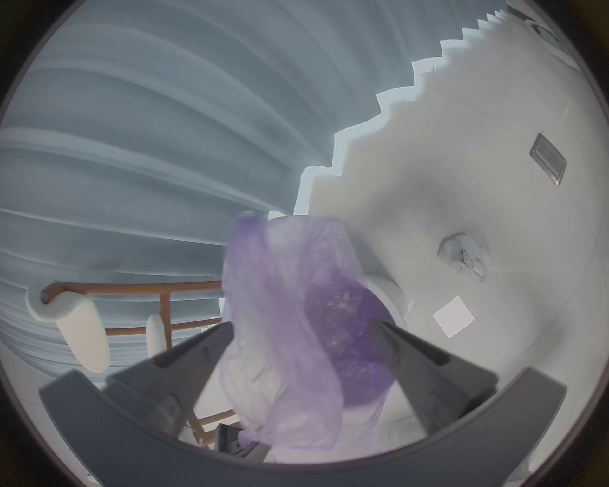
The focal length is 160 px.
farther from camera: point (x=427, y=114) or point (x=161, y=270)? point (x=161, y=270)
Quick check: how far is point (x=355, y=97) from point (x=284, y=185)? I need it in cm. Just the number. 33.6
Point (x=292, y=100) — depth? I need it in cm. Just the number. 31.1
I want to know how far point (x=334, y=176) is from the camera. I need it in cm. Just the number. 51.9
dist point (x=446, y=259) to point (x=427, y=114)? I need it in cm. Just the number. 41.8
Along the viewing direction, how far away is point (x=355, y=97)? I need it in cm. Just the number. 33.8
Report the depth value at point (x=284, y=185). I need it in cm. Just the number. 51.3
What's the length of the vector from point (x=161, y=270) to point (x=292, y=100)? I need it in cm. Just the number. 64.6
